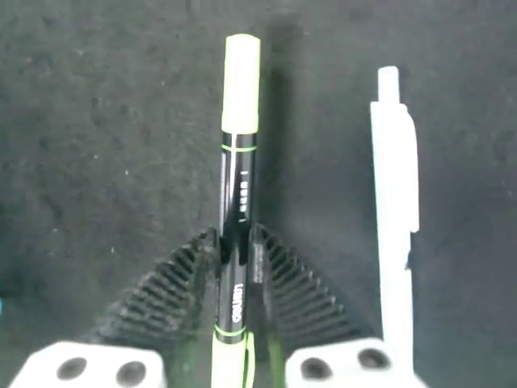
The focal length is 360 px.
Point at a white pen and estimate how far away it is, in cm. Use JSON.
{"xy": [393, 137], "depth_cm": 12.5}
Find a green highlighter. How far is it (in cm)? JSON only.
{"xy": [232, 343], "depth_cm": 13.3}
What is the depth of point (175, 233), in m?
0.140
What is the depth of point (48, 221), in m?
0.140
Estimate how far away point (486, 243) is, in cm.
13.7
